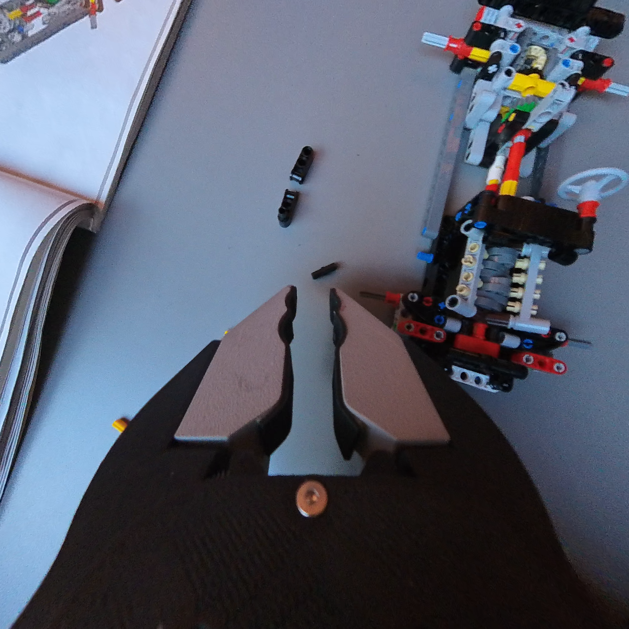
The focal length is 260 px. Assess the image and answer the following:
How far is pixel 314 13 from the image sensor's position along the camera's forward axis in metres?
0.186

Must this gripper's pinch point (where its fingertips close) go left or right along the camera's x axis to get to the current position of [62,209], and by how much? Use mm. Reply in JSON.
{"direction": "left", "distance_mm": 140}

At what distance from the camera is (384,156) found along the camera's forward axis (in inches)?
6.98

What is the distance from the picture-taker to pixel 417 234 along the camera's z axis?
6.80 inches

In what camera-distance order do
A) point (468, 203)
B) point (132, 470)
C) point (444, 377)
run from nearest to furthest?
point (132, 470), point (444, 377), point (468, 203)

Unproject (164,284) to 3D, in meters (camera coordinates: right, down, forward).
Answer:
(-0.094, -0.019, 0.166)

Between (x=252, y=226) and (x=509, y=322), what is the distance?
0.157 m

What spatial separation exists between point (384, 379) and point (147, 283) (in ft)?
0.517

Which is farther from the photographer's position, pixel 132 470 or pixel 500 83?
pixel 500 83

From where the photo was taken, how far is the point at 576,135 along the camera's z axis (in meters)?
0.180

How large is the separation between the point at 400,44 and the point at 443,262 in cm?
16.2

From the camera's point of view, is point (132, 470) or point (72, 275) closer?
point (132, 470)

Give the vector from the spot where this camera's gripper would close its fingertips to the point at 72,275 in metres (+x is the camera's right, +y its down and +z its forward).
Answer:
(-0.151, -0.009, 0.013)

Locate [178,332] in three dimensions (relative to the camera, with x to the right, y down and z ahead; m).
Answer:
(-0.084, 0.011, 0.163)

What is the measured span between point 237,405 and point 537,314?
0.625 ft

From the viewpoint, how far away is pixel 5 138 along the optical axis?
16.8cm

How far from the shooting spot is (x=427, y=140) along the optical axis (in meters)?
0.179

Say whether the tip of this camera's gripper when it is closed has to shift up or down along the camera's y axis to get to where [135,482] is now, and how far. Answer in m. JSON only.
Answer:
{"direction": "down", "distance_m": 0.050}

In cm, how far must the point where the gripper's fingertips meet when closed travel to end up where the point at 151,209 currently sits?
11.9

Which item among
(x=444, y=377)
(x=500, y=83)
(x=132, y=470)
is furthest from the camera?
(x=500, y=83)

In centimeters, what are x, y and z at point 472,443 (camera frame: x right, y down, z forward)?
(3.8, 3.1, 6.3)

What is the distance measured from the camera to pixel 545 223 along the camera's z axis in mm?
121

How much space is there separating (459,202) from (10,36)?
31.5 centimetres

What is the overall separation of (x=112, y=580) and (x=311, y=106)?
231 mm

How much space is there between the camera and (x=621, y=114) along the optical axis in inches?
7.17

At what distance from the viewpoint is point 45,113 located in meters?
0.170

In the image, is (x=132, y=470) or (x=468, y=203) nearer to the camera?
(x=132, y=470)
